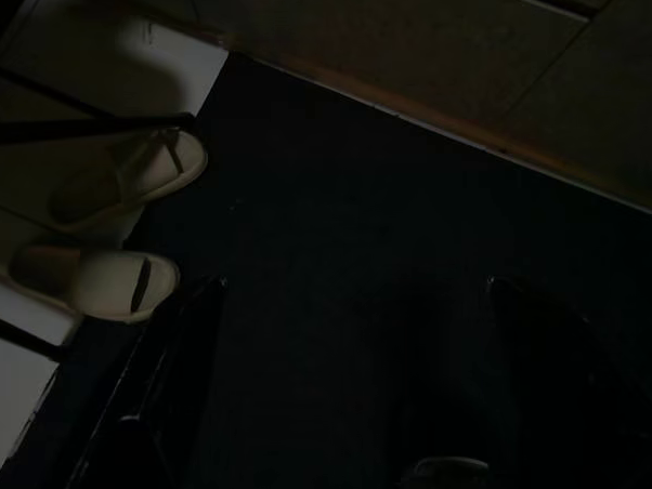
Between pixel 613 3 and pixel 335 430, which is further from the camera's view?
pixel 335 430

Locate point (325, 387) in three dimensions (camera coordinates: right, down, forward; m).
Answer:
(-0.001, 0.207, 0.633)

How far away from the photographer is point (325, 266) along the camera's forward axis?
0.67 m

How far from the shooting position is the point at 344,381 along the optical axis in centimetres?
63.5

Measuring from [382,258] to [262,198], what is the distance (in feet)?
0.69

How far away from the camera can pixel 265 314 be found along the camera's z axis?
65.6 cm

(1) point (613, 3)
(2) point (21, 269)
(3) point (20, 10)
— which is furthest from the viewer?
(3) point (20, 10)

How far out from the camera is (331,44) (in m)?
0.65

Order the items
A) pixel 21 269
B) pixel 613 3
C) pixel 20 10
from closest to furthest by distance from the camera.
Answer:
pixel 613 3 → pixel 21 269 → pixel 20 10

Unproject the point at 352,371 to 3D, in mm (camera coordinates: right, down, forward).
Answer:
(38, 185, 638)

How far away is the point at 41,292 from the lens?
59.3cm

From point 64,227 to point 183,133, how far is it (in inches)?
9.04

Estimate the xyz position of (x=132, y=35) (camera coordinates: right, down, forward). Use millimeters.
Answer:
(-339, -367, 755)

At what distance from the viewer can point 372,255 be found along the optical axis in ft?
2.21

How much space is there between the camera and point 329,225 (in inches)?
26.88

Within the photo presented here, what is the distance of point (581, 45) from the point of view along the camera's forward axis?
462 mm

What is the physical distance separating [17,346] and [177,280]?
0.789 feet

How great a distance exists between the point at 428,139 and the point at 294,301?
0.33m

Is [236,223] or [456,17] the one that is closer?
[456,17]

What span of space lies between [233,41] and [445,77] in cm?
37.1

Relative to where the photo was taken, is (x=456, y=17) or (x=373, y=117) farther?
(x=373, y=117)

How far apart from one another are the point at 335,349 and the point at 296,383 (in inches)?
2.90

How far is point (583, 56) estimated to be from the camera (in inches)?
18.69
